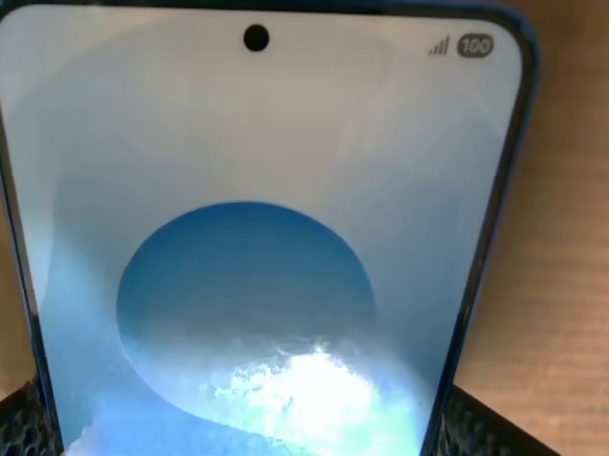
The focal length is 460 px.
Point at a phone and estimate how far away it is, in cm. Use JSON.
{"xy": [258, 142], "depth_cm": 6.6}
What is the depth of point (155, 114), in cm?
6.5
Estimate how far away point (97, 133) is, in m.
0.066
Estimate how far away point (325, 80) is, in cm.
6.2
